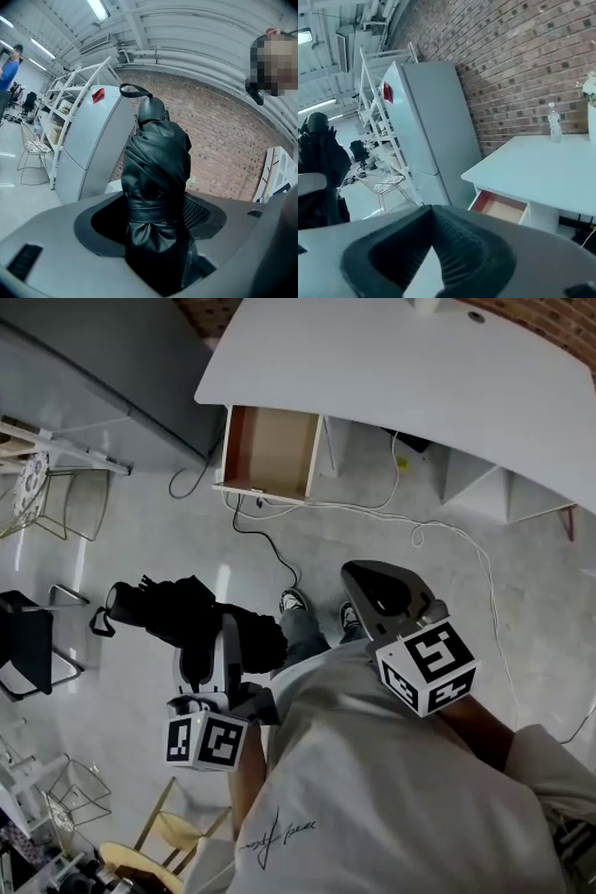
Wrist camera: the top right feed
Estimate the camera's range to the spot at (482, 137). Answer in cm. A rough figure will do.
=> About 130 centimeters
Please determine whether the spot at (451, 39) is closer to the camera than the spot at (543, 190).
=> No
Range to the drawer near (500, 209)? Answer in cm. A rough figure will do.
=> About 73 centimeters
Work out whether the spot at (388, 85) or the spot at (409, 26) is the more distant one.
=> The spot at (409, 26)
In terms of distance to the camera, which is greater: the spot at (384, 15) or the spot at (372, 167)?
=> The spot at (372, 167)
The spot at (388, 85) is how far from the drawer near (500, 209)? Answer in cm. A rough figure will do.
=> About 110 centimeters
